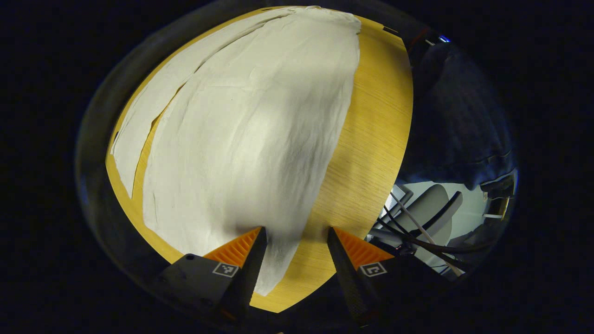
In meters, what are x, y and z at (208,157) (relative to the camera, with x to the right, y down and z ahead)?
(-0.101, -0.016, 0.148)

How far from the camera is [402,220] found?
43.1cm

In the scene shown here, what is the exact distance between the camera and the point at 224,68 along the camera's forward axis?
0.144m

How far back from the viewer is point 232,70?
14.4 cm

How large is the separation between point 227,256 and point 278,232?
69 millimetres

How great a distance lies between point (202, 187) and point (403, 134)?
244 millimetres

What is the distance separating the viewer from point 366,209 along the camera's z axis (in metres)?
0.140

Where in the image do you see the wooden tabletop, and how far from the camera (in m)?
(371, 139), 0.138 m

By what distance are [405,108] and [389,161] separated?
3.41 inches

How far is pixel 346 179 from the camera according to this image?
14.1cm

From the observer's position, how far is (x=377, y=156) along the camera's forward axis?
0.453 ft

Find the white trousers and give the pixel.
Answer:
(241,139)

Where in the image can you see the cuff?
(269, 283)

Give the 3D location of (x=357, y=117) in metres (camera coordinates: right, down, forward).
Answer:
(0.064, -0.062, 0.139)

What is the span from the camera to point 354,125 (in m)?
0.139

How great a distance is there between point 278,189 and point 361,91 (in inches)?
6.14

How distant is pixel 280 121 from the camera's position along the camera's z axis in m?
0.143
